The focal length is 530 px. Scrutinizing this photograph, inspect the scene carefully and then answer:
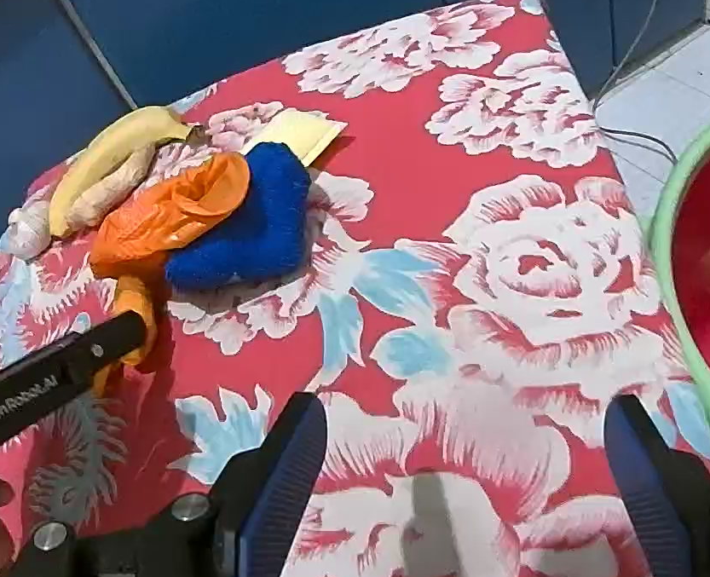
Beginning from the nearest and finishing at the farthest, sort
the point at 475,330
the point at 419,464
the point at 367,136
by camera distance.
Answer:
the point at 419,464 < the point at 475,330 < the point at 367,136

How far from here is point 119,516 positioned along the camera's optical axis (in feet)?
0.725

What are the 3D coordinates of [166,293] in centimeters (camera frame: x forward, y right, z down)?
(29.4, -11.1, 0.4)

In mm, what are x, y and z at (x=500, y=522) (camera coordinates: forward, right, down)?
(158, 45, 79)

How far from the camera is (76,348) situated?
18.2 centimetres

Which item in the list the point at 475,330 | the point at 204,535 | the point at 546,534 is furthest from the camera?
the point at 475,330

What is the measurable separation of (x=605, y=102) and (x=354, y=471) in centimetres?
107.7

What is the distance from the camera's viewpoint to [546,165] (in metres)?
0.237

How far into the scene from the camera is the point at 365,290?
0.236 m

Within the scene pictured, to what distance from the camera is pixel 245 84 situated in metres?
0.415

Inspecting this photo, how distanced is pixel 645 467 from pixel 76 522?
269 millimetres

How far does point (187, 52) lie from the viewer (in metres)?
0.600

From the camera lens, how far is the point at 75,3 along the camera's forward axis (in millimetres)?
491

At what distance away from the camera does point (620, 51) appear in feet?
3.092

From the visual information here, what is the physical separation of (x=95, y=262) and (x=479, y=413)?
22.4 centimetres

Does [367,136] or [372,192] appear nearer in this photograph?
[372,192]

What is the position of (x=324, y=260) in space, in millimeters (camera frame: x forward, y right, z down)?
(256, -15, -14)

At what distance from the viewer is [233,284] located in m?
0.275

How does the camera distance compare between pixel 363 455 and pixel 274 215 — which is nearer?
pixel 363 455

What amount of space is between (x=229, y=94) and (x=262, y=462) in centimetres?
38.9

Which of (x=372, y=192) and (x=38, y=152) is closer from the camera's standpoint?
(x=372, y=192)

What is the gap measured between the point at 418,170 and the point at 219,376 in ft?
0.475

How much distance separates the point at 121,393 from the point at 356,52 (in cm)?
29.1
